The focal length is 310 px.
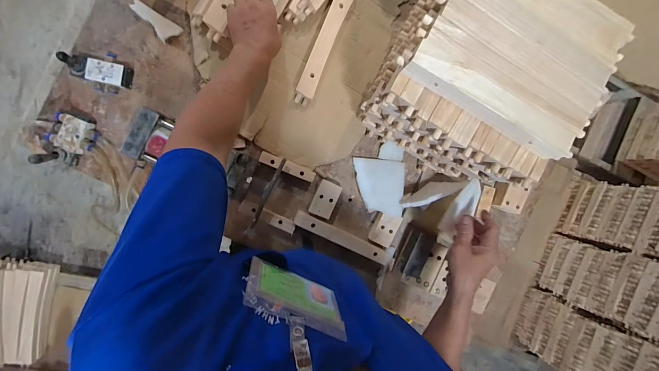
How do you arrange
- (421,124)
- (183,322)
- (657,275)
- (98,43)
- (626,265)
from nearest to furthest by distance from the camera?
(183,322)
(421,124)
(98,43)
(657,275)
(626,265)

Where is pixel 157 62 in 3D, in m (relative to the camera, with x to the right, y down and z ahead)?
(-0.360, -0.257, 0.640)

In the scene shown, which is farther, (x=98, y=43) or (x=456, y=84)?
(x=98, y=43)

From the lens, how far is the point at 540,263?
1.57 metres

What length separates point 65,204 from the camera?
58.07 inches

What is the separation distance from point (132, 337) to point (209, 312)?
5.0cm

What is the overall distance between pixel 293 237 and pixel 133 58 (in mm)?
502

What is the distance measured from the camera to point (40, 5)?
51.76 inches

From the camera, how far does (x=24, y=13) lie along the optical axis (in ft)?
4.27

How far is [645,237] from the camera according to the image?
118.6 cm

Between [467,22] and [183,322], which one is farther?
[467,22]

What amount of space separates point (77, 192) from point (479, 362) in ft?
7.61

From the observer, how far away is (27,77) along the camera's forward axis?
1.35 metres

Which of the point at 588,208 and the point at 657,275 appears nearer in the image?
the point at 657,275

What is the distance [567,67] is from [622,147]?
1702 millimetres

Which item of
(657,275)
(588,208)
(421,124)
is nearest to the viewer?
(421,124)

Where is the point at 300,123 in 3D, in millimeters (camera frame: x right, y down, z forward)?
(-65, -138, 675)

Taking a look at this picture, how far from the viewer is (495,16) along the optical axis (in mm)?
393

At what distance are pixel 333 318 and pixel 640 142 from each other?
6.625 ft

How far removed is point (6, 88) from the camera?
53.18 inches

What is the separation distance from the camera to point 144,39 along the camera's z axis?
2.062 ft

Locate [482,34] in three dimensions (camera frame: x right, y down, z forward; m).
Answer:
(0.198, -0.195, 0.396)

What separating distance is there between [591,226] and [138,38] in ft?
6.05
